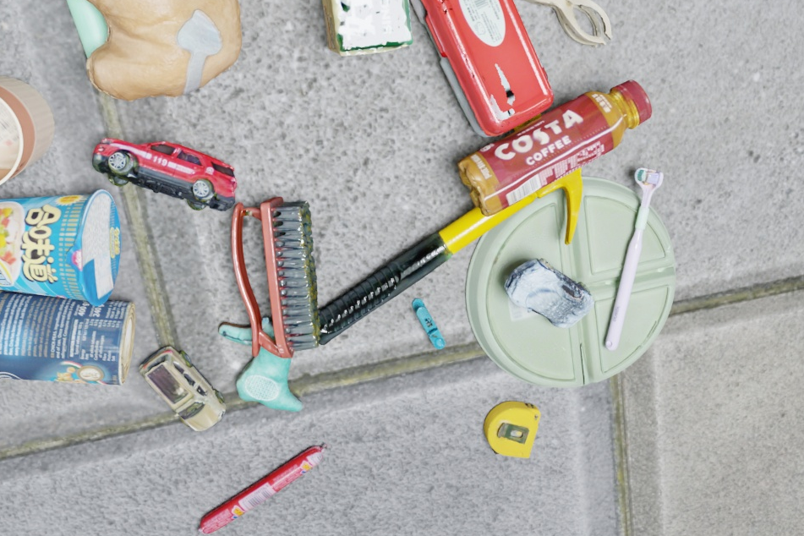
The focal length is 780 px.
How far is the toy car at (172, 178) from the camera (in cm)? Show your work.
Edge pixels: (92, 150), (235, 194)
Actual span: about 12.8 cm
Apparent span = sqrt((235 - 92)^2 + (194 - 150)^2) = 150 px
Depth = focal length * actual span / apparent span = 780 * 12.8 / 150 = 66.6 cm
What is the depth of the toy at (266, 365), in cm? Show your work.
Edge pixels: (264, 317), (293, 411)
Actual span: about 9.4 cm
Apparent span = sqrt((293 - 264)^2 + (411 - 317)^2) = 98 px
Depth = focal length * actual span / apparent span = 780 * 9.4 / 98 = 74.8 cm
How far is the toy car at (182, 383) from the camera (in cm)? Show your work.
Edge pixels: (152, 353), (215, 424)
Actual span: about 8.9 cm
Apparent span = sqrt((215 - 152)^2 + (424 - 353)^2) = 95 px
Depth = focal length * actual span / apparent span = 780 * 8.9 / 95 = 73.1 cm
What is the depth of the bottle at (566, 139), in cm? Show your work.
Edge pixels: (469, 191), (646, 95)
Actual span: about 17.8 cm
Apparent span = sqrt((646 - 469)^2 + (191 - 95)^2) = 201 px
Depth = focal length * actual span / apparent span = 780 * 17.8 / 201 = 69.1 cm
